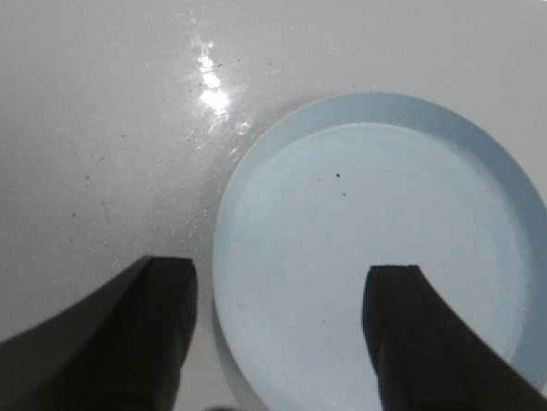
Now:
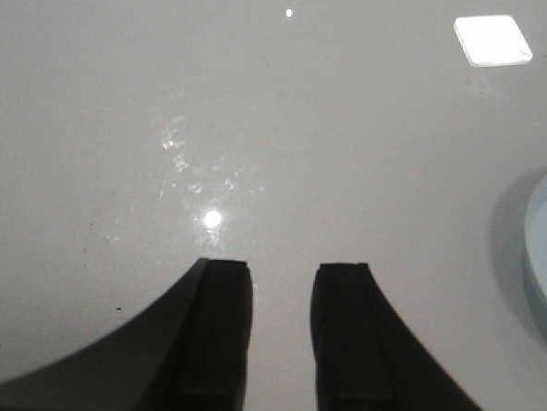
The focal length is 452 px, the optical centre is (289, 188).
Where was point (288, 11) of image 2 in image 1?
out of view
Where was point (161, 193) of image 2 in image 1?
[189, 149]
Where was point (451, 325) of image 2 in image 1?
out of view
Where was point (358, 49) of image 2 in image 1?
out of view
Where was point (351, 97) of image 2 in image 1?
[465, 60]
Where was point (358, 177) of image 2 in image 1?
[454, 182]
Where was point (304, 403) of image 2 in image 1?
out of view
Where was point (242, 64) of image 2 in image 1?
out of view
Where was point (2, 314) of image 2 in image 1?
out of view
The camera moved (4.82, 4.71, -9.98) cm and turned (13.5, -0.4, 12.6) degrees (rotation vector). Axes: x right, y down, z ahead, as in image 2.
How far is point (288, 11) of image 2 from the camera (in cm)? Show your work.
Same point in image 1: out of view, so can't triangulate
Estimated depth ≈ 48.3 cm
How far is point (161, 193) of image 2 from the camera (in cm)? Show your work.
Same point in image 1: (189, 149)
Lens distortion: small
With the camera's turn undone = (189, 149) rotated by (-13.5, 0.4, -12.6) degrees = (197, 278)
Disparity in y = 278 - 193 = 85 px
Pixels from centre = 278 - 188 = 90 px
Depth = (focal length * move down - pixels from centre * move ahead) / disparity = (452 * 4.71 - 90 * (-9.98)) / 85 = (2128.92 - (-898.2)) / 85 = 3027.12 / 85 = 35.6 cm
